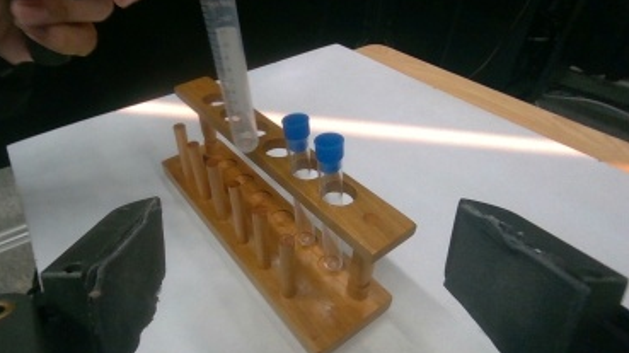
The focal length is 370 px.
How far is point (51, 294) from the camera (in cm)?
6.4
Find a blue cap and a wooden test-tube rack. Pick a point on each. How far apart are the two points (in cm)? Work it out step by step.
Blue cap: pixel (331, 140), depth ≈ 20.2 cm
Wooden test-tube rack: pixel (326, 302), depth ≈ 24.9 cm
Offset in the image plane ≈ 10.2 cm
Depth offset = 24.9 - 20.2 = 4.7 cm
Distance = sqrt(offset in the image plane^2 + depth offset^2) = sqrt(10.2^2 + 4.7^2) = 11.2 cm
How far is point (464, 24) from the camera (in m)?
1.369
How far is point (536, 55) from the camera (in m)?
1.403
